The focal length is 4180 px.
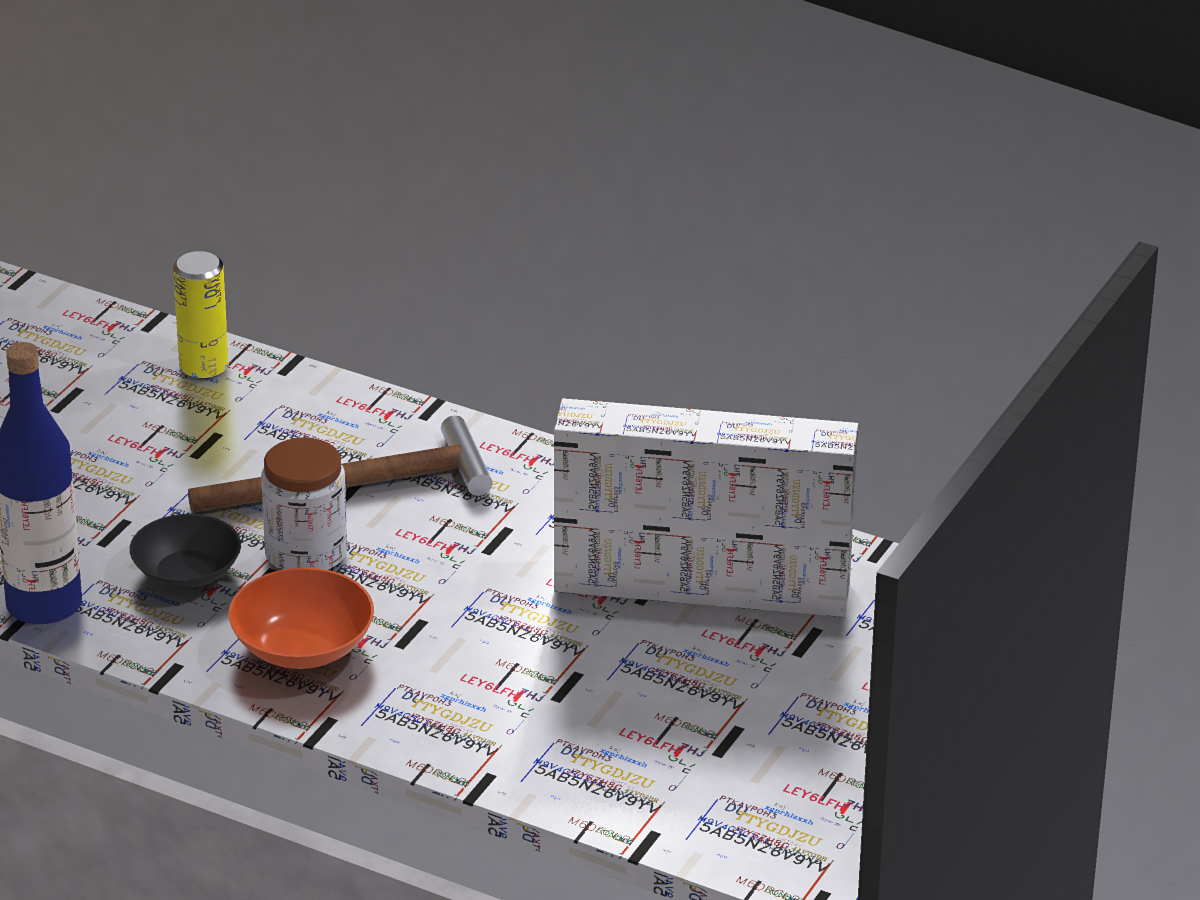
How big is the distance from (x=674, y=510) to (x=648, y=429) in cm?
9.1

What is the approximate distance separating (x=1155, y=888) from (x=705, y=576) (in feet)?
4.31

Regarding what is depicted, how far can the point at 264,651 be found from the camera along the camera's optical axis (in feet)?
13.23

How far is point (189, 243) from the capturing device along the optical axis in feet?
21.12

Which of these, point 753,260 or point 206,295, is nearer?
point 206,295

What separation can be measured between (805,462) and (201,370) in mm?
762

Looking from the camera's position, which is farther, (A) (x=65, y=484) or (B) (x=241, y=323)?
(B) (x=241, y=323)

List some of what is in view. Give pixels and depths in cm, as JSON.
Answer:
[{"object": "box", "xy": [704, 507], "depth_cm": 409.5}]

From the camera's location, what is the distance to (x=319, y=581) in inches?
162.99

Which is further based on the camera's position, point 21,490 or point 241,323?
point 241,323

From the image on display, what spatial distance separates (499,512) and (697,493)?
0.936 feet

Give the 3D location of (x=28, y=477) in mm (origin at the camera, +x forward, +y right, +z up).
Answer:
(4029, -551, -27)

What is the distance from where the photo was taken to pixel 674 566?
414.2cm

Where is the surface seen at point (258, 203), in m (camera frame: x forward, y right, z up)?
(6.534, -0.534, 0.386)

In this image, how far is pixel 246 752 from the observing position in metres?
5.44

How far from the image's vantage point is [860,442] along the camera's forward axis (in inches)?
237.01

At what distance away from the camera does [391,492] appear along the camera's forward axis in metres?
4.32

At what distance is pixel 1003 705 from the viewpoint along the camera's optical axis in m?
3.89
